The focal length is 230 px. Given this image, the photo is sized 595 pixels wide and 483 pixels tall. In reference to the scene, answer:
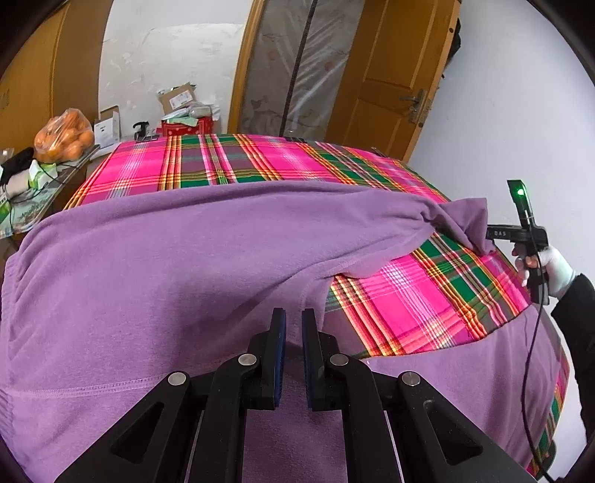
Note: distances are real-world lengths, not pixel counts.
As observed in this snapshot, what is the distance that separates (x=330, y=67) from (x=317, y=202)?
186.6 centimetres

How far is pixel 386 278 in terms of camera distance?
0.700 ft

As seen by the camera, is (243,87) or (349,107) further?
(349,107)

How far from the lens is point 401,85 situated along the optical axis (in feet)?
2.822

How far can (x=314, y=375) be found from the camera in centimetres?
7.2

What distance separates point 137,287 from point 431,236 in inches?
14.33

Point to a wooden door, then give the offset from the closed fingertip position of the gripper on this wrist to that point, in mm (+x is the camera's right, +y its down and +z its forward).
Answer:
(386,74), offset (524, -1082, 813)

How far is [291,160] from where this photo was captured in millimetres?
380

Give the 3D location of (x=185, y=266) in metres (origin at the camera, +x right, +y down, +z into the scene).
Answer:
(-0.081, 0.008, 0.154)

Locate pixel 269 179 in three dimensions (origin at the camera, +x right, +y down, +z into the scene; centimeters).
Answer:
(-3.7, -10.5, 30.3)

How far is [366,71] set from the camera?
3.675 ft

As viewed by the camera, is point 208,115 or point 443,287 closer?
point 443,287

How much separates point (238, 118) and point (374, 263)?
4.892 ft

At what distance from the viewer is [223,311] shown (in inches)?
5.43

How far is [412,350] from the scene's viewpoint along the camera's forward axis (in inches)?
6.22

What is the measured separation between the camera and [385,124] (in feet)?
3.419

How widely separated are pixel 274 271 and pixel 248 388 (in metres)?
0.107

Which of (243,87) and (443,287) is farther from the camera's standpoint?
(243,87)
